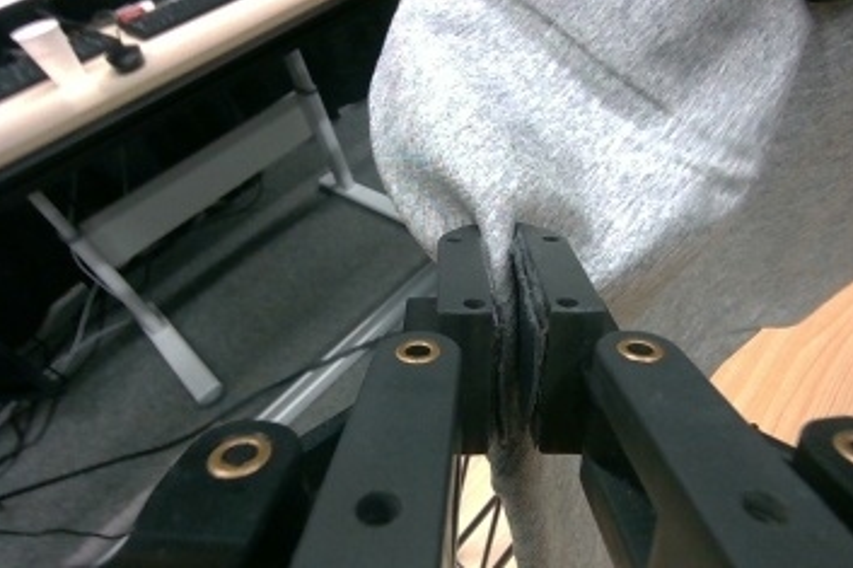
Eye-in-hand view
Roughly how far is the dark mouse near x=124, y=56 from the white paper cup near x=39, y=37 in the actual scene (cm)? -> 12.3 cm
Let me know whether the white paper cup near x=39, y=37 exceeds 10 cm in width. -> no
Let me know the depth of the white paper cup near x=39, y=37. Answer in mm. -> 878 mm
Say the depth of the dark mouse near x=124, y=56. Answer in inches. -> 36.2 in
